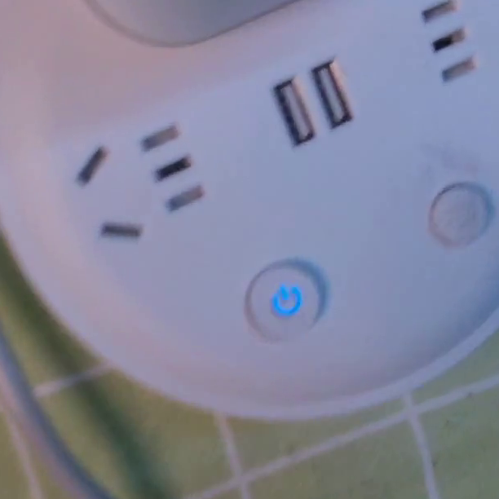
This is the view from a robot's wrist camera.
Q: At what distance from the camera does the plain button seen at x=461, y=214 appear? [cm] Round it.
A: 17 cm
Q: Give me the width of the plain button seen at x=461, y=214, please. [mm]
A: 15 mm
